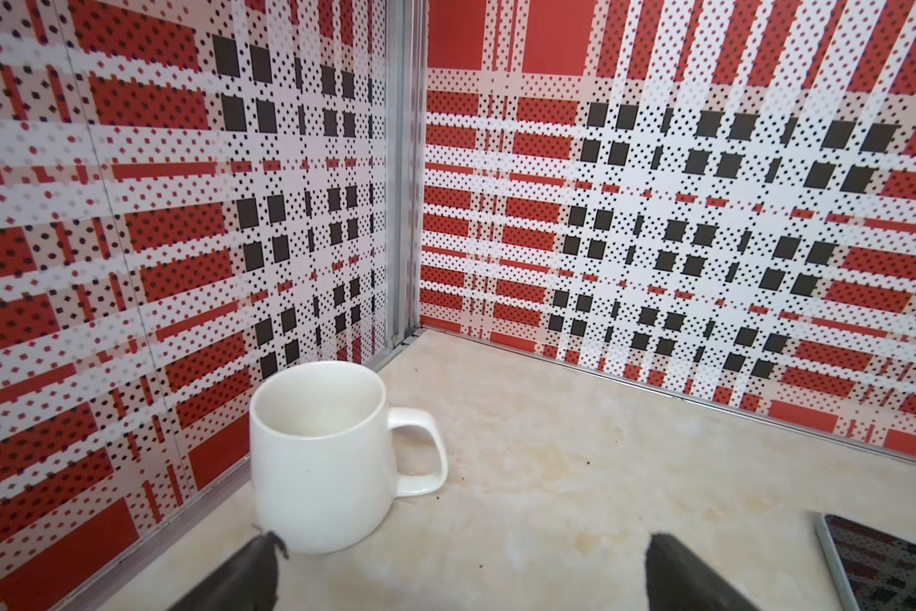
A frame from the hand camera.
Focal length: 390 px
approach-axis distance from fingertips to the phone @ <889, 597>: 8.9 cm
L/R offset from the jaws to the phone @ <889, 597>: 28.0 cm to the right
